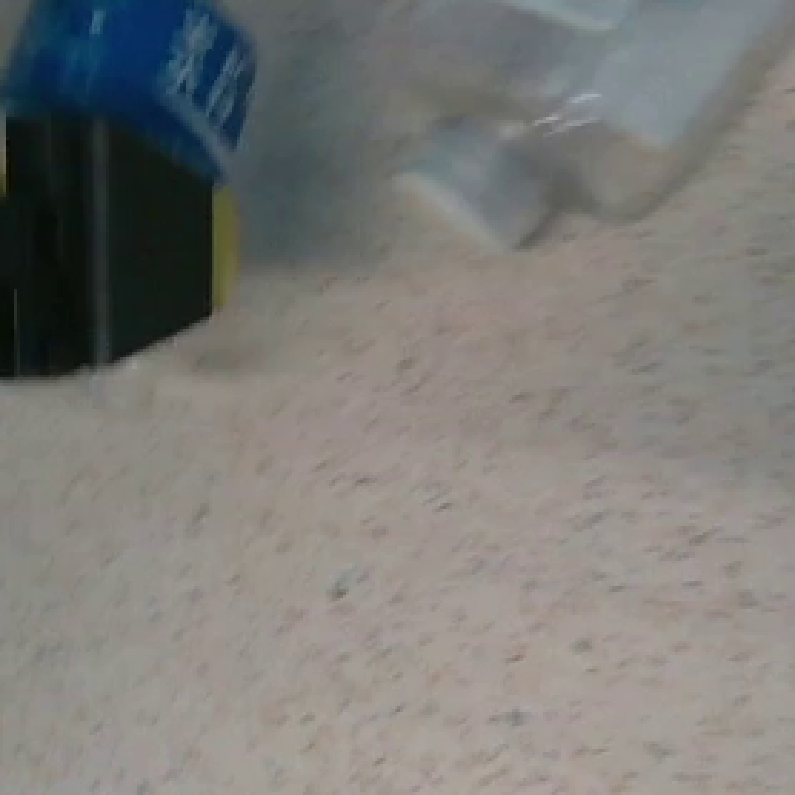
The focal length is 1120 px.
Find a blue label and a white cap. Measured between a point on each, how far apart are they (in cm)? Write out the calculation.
Blue label: pixel (127, 47), depth ≈ 29.4 cm
White cap: pixel (470, 175), depth ≈ 30.9 cm
Offset in the image plane ≈ 9.5 cm
Depth offset = 30.9 − 29.4 = 1.5 cm
Straight-line distance = √(offset in the image plane² + depth offset²) = √(9.5² + 1.5²) = 9.6 cm
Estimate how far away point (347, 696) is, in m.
0.323
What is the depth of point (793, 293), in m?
0.298
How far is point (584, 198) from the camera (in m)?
0.337
